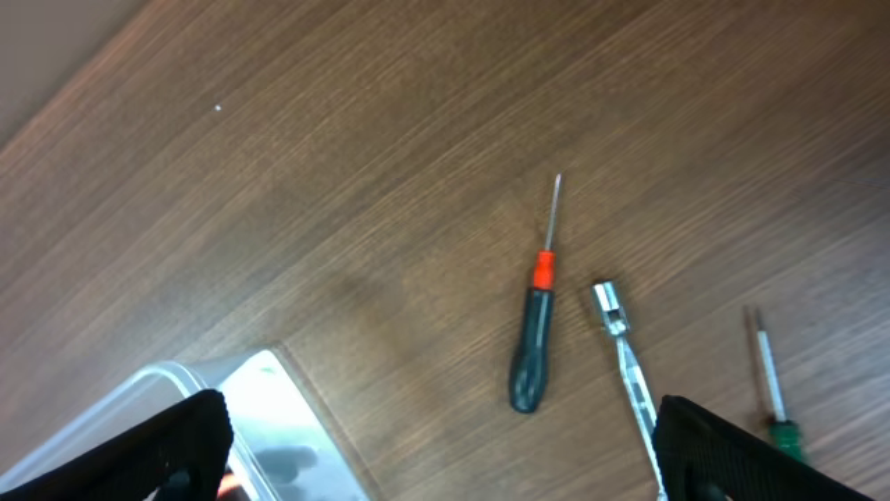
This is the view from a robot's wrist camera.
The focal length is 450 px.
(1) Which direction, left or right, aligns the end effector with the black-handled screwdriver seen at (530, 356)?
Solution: right
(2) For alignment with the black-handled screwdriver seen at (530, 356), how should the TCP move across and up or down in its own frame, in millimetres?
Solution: right: 52 mm, then down: 99 mm
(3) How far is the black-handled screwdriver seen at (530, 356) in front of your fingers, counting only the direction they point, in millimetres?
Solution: 147 mm
